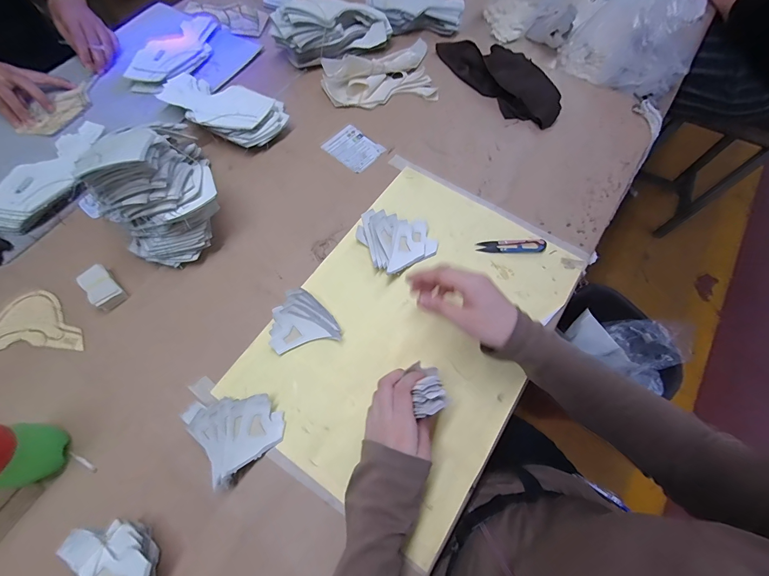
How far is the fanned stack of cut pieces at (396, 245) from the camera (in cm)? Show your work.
Edges: (357, 240), (437, 241)
Actual span ≈ 11.5 cm
Span in pixels = sqrt((437 - 357)^2 + (241 - 240)^2) = 80 px
Focal length ≈ 350 px
Distance from the camera = focal length * actual span / span in pixels = 350 * 11.5 / 80 = 50.3 cm
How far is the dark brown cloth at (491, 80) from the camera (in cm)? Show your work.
Edges: (445, 42), (545, 129)
Actual span ≈ 25.0 cm
Span in pixels = sqrt((545 - 445)^2 + (129 - 42)^2) = 133 px
Distance from the camera = focal length * actual span / span in pixels = 350 * 25.0 / 133 = 65.8 cm
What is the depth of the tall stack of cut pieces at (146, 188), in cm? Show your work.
Edges: (74, 174), (212, 174)
Actual span ≈ 18.0 cm
Span in pixels = 212 - 74 = 138 px
Distance from the camera = focal length * actual span / span in pixels = 350 * 18.0 / 138 = 45.7 cm
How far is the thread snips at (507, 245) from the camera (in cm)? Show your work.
Edges: (476, 246), (546, 246)
Actual span ≈ 10.5 cm
Span in pixels = 546 - 476 = 70 px
Distance from the camera = focal length * actual span / span in pixels = 350 * 10.5 / 70 = 52.5 cm
